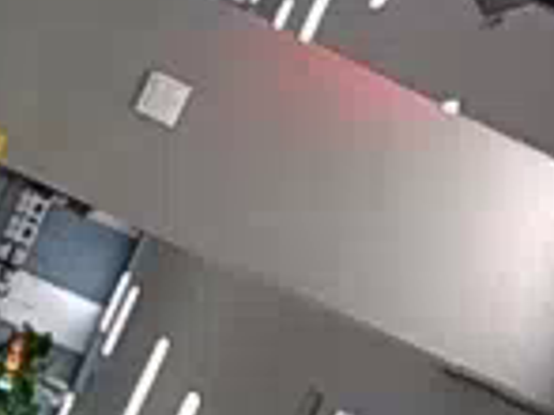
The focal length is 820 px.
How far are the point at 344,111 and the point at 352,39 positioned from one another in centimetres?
513.2

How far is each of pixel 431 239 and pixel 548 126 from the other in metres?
1.36

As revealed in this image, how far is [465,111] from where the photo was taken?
4472 mm

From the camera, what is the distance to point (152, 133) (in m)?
2.32

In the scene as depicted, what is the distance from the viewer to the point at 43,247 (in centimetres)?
1474.7

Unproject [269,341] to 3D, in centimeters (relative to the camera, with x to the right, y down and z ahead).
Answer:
(-7.4, 94.0, 578.9)

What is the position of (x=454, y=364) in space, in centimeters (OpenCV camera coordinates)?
(50.3, 46.3, 252.7)

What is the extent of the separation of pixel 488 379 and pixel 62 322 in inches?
518.46

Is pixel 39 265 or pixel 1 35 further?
pixel 39 265

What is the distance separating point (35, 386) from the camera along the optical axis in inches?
383.42

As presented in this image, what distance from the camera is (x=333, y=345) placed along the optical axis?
4644mm

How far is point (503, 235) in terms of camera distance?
2.56 meters

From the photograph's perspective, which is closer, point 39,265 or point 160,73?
point 160,73

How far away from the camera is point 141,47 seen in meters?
2.31

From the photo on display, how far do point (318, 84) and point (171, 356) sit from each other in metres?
6.54

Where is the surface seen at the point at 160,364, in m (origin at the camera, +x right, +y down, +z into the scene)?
(-1.294, 1.721, 8.851)

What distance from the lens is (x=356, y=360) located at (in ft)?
14.02

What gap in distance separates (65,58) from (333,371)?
8.909ft

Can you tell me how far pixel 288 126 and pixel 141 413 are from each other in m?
6.62

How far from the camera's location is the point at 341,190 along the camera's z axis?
2449 mm
